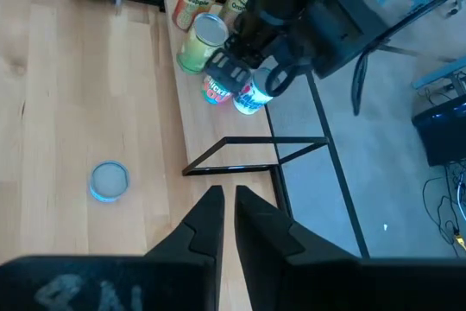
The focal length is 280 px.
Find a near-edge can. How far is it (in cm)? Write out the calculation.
Pixel: (217, 94)
Edge pixels: (203, 84), (224, 100)
Size in the image = sqrt((224 - 203)**2 + (100 - 84)**2) = 26 px
Physical size ~ 5.3 cm
Distance = focal length * physical size / size in the image = 280 * 5.3 / 26 = 57.1 cm
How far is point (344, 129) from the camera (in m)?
2.053
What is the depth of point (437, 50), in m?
3.124
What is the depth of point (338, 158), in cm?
192.1
